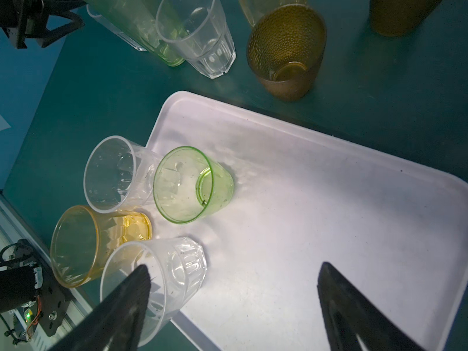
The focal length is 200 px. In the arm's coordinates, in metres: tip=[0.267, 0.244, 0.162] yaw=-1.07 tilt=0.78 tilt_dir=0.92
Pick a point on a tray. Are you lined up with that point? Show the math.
Tray: pixel (329, 200)
Going straight down, the gripper lands at: (277, 243)
Gap right in the image ~ 0.059 m
Gap up in the image ~ 0.045 m
Image right, in the arm's axes = (cos(yaw), sin(yaw)) = (cos(-1.07), sin(-1.07)) = (0.480, -0.877)
Image up, in the arm's axes = (-sin(yaw), cos(yaw)) = (0.877, 0.480)
Move = gap right * image right + gap up * image up = 0.059 * (0.480, -0.877) + 0.045 * (0.877, 0.480) = (0.068, -0.030) m
New position = tip + move = (0.267, 0.244) + (0.068, -0.030) = (0.335, 0.214) m
Length of the move = sqrt(0.068**2 + (-0.030)**2) = 0.074 m
Lined up (within 0.02 m)? 0.074 >= 0.02, so no
